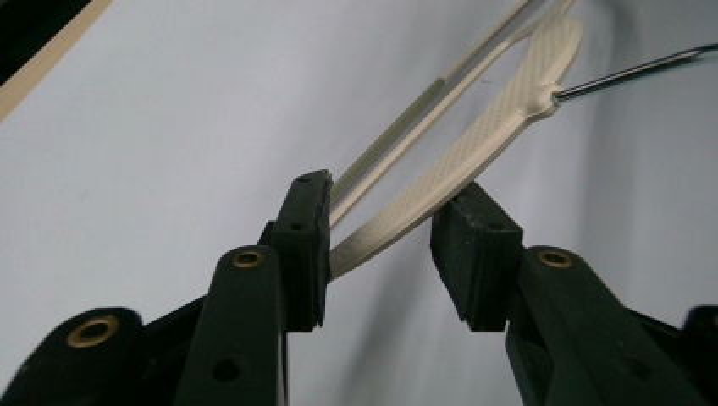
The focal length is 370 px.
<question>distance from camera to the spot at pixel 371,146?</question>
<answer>About 215 mm.</answer>
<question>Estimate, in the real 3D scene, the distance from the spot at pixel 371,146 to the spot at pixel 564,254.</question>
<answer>About 150 mm.</answer>
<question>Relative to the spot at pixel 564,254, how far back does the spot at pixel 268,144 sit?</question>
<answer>About 157 mm.</answer>
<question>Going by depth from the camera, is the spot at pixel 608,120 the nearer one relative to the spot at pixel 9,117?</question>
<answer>Yes.</answer>
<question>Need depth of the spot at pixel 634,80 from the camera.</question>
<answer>About 203 mm.</answer>
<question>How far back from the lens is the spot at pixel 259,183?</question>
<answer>About 220 mm.</answer>
